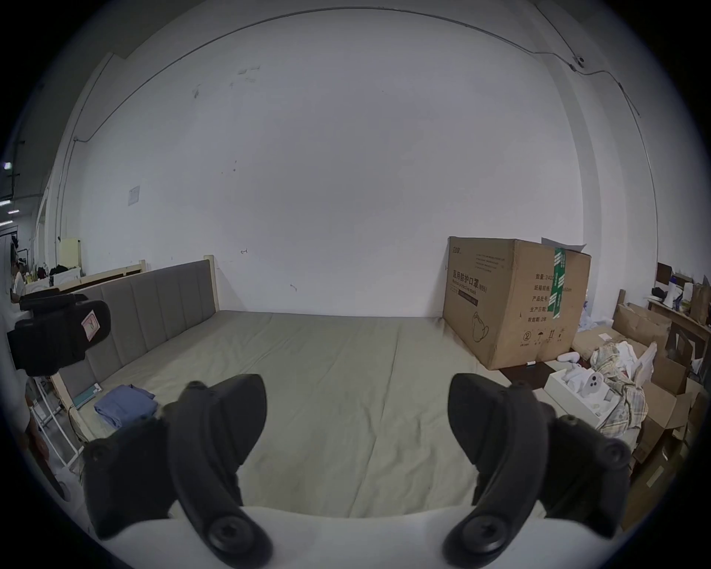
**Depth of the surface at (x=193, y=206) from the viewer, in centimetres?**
111.8 cm

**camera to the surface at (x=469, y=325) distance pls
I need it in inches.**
34.4 in

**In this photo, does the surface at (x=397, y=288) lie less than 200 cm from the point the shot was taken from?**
Yes

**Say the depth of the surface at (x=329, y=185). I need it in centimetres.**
110.4 cm

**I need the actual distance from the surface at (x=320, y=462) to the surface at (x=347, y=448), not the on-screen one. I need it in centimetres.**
7.3 cm

